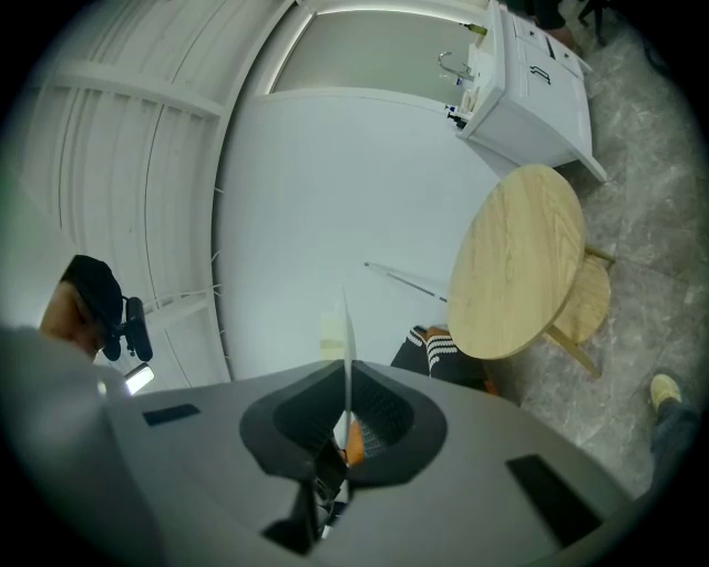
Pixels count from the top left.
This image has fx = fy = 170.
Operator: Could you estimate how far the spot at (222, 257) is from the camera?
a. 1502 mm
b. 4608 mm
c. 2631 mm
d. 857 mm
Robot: a. 1502 mm
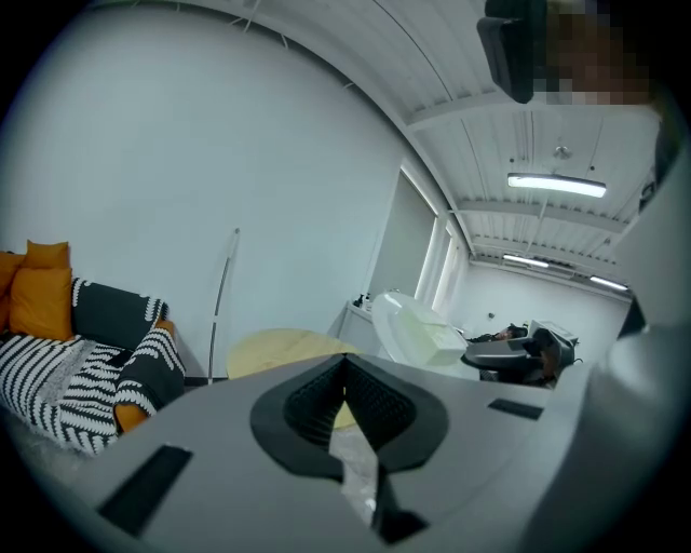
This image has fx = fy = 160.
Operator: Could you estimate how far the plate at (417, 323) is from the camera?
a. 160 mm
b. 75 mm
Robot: a. 160 mm
